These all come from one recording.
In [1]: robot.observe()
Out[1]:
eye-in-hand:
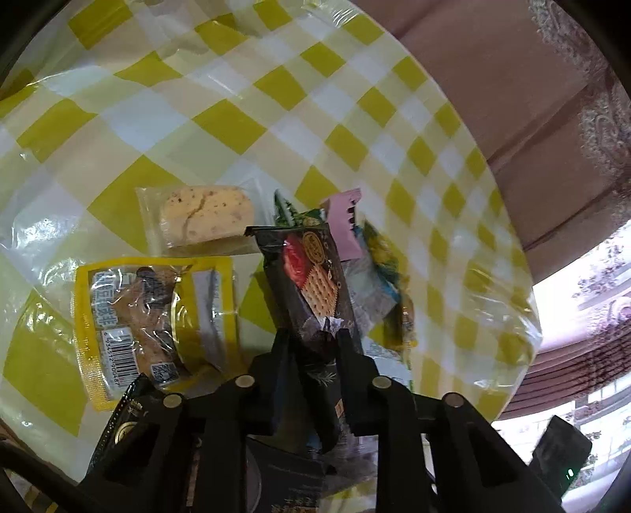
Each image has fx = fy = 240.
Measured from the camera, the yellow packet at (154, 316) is 9.6 centimetres away.
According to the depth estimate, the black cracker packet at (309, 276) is 11.9 centimetres from the camera.
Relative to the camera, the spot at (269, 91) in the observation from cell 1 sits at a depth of 21.3 centimetres.
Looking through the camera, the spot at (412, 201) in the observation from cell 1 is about 32.9 centimetres away.
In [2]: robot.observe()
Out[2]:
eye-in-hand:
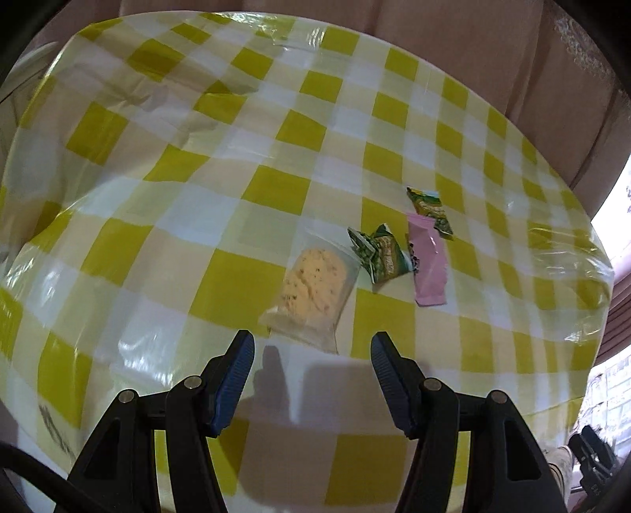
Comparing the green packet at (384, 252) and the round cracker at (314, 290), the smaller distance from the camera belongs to the round cracker.
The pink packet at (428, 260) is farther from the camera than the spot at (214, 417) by 13.9 centimetres.
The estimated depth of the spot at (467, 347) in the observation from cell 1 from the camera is 32.5 centimetres.
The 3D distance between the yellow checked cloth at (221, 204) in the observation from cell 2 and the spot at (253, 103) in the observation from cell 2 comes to 16.2 centimetres.
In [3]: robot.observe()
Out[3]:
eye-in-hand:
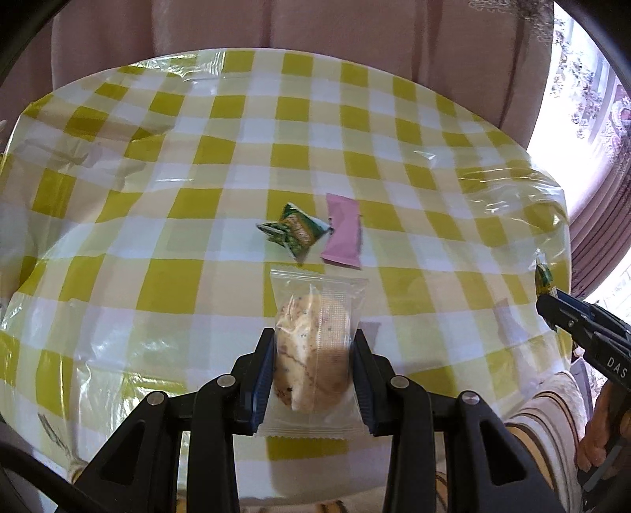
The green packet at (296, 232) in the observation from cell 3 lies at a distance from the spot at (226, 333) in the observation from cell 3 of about 11.2 centimetres.
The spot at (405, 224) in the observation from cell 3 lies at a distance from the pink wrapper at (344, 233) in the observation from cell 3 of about 9.3 centimetres.
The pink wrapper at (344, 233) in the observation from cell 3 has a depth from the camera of 25.0 centimetres.
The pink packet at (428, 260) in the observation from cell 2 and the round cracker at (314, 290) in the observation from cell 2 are 11.3 centimetres apart.
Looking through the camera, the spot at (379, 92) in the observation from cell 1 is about 28.4 centimetres away.
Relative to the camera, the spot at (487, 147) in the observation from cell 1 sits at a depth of 35.3 centimetres.
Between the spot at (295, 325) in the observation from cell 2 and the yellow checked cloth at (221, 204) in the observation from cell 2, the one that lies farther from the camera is the yellow checked cloth at (221, 204) in the observation from cell 2.
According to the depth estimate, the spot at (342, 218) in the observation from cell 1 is 16.2 centimetres from the camera.
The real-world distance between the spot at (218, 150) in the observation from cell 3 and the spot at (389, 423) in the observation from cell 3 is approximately 35.6 centimetres.
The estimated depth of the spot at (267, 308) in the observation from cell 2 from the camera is 15.8 centimetres.
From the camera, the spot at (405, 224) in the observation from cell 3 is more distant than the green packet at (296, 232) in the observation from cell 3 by 5.9 centimetres.
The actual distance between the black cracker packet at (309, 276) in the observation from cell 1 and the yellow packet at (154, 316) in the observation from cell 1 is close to 7.9 centimetres.
